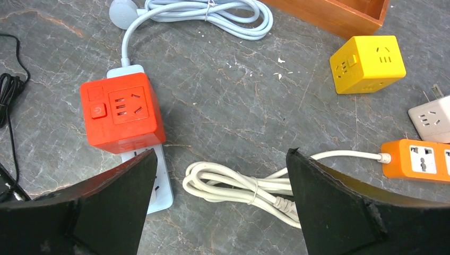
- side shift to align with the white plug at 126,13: left by 12.5 cm
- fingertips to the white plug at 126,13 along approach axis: 22.0 cm
